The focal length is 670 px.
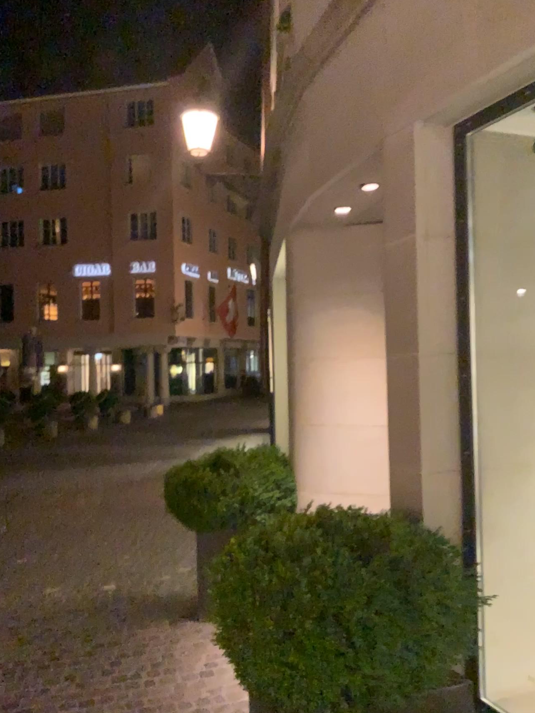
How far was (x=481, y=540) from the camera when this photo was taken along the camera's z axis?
2.78m

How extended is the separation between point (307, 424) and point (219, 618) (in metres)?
2.48

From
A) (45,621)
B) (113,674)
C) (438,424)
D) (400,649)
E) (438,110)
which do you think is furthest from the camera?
(45,621)

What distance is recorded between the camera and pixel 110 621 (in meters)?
4.54

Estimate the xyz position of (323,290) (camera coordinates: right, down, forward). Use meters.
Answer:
(0.38, -0.45, 4.58)

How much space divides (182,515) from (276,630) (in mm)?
2589

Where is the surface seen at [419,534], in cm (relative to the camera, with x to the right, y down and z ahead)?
(53, 61, 233)

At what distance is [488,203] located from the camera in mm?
2809

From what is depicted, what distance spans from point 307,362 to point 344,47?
82.9 inches

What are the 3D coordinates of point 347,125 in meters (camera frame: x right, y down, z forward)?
(0.38, -1.08, 3.13)

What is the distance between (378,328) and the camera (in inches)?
178

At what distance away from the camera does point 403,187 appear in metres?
2.67

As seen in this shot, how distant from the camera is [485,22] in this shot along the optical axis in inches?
85.7

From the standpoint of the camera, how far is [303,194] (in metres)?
3.82

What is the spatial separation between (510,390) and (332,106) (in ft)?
5.28

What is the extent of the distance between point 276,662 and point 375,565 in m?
0.43

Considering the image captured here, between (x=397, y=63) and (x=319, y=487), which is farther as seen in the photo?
(x=319, y=487)

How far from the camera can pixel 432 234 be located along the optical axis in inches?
105

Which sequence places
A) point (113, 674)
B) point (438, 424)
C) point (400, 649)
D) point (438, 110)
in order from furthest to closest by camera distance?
1. point (113, 674)
2. point (438, 424)
3. point (438, 110)
4. point (400, 649)

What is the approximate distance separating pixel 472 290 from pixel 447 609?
1.24 m

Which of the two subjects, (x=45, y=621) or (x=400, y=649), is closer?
(x=400, y=649)

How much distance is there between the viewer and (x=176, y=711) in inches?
132
